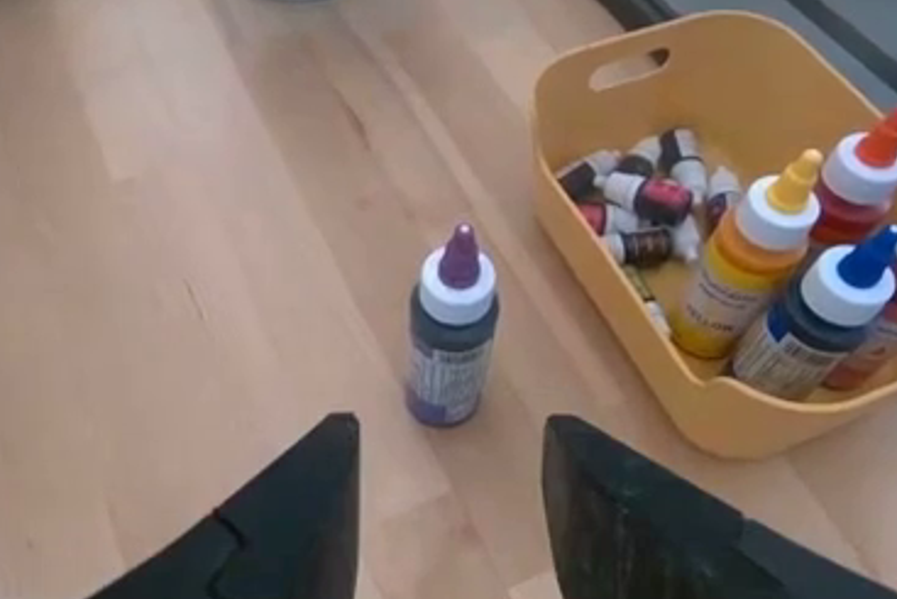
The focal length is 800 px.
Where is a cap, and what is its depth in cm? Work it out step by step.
Location: (776, 213)
Endpoints: (760, 246), (808, 150)
Size in pixels = sqrt((808 - 760)^2 + (246 - 150)^2) = 107 px
Actual size ≈ 3.9 cm
Distance from the camera = focal length * actual size / size in pixels = 800 * 3.9 / 107 = 29.2 cm
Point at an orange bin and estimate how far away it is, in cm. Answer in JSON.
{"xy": [732, 79], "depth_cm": 41.8}
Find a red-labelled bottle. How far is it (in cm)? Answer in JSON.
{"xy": [861, 172], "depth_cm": 31.9}
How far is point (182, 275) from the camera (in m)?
0.410
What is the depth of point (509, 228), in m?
0.425
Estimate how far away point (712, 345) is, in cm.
36.5
